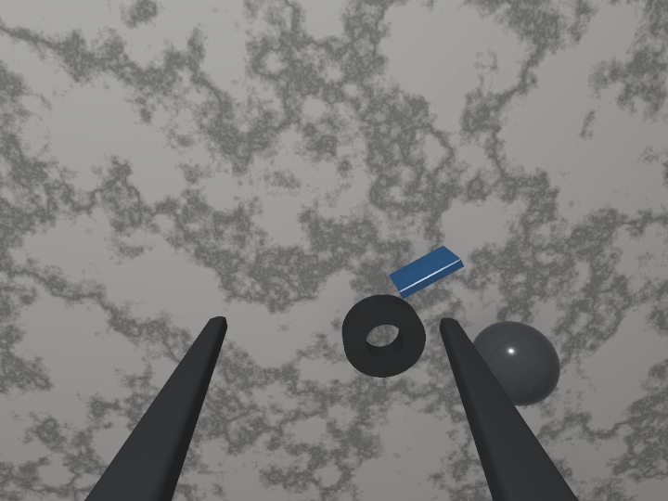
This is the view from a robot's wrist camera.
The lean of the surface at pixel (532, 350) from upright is 41 deg.
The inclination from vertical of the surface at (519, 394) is 67 deg.
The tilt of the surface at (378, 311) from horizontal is 0 deg.
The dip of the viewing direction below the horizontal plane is 73 deg.
